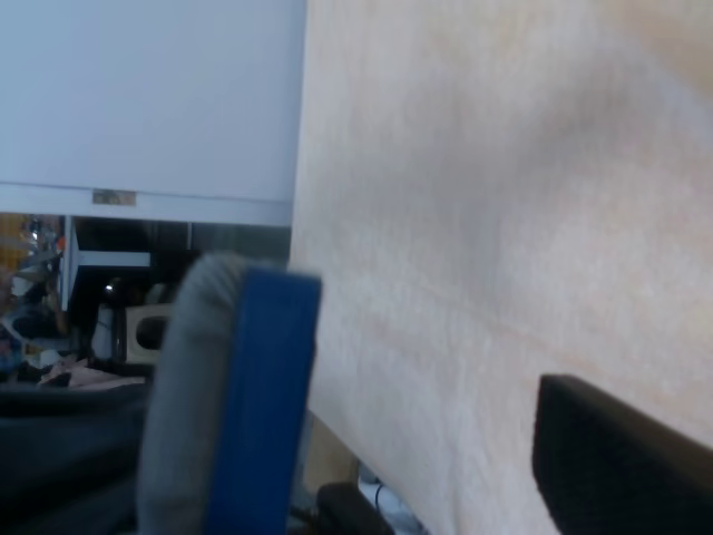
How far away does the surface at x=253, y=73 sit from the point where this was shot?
73.8 cm

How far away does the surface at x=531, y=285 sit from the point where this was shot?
42.6 cm

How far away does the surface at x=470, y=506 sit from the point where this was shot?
48.6 cm

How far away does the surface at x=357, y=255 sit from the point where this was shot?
64.9 cm

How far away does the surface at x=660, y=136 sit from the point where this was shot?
34.4 cm

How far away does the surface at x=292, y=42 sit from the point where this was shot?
75.5 cm

